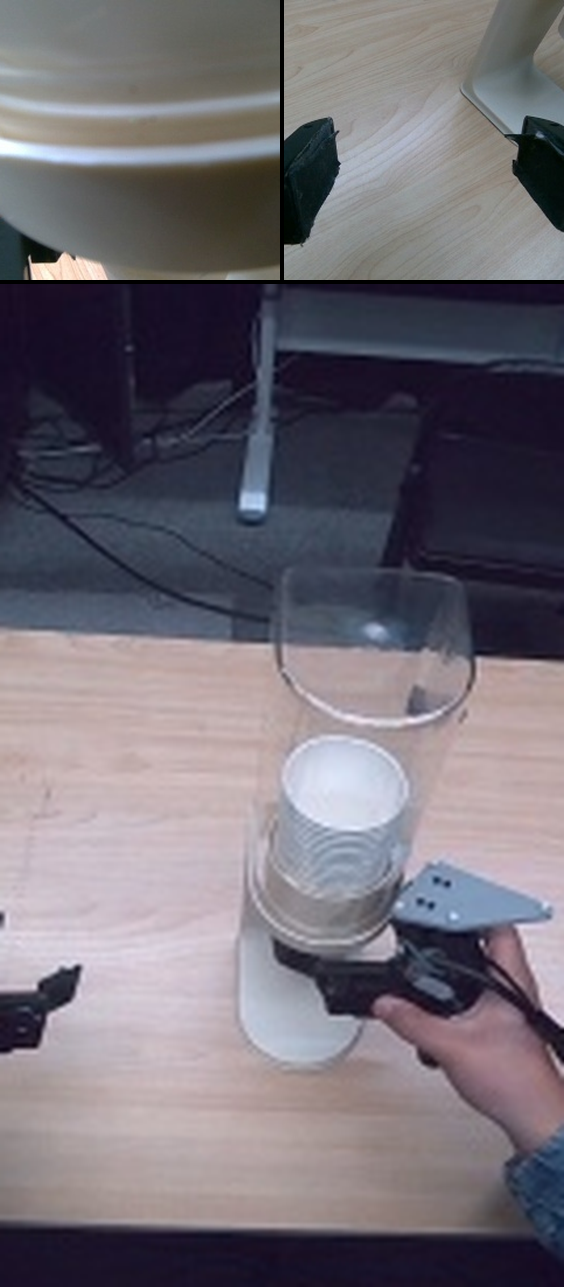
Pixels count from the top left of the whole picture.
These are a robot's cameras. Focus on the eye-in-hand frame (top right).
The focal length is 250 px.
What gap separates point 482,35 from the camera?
1.185ft

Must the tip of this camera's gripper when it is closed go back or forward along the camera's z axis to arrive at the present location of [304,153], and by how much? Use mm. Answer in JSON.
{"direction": "back", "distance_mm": 30}

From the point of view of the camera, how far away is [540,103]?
0.284 meters

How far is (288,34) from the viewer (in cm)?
30.2

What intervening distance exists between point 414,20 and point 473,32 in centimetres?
8.6

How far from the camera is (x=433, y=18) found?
0.369 meters

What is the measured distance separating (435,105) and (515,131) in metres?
0.086

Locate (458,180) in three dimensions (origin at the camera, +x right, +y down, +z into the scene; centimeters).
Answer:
(3.0, 3.6, 22.8)

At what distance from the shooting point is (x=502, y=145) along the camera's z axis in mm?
258

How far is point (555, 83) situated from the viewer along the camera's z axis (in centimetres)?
32.5

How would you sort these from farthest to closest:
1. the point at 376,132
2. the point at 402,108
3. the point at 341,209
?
the point at 402,108 > the point at 376,132 > the point at 341,209

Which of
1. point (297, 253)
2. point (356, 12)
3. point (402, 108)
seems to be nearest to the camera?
point (297, 253)

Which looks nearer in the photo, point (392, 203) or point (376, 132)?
point (392, 203)

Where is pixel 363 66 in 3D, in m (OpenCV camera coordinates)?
(-0.070, -0.086, 0.290)

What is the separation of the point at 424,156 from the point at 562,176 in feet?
0.521

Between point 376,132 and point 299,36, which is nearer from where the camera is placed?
point 376,132

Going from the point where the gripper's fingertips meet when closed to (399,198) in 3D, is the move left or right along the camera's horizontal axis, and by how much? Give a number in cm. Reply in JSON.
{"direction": "left", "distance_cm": 2.0}

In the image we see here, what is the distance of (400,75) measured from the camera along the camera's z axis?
291mm

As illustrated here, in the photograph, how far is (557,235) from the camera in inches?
8.45

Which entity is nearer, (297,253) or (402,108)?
(297,253)

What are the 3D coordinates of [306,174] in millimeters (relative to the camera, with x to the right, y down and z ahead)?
(-37, 11, 78)

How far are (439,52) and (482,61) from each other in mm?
89

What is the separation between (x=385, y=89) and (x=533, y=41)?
0.166 meters

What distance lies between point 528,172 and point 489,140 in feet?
0.521

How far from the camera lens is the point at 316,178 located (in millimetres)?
85

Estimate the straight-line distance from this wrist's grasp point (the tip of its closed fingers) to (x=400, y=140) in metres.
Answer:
0.136

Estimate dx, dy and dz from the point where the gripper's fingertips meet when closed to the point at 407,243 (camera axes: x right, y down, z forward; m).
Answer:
(-0.012, 0.083, 0.084)
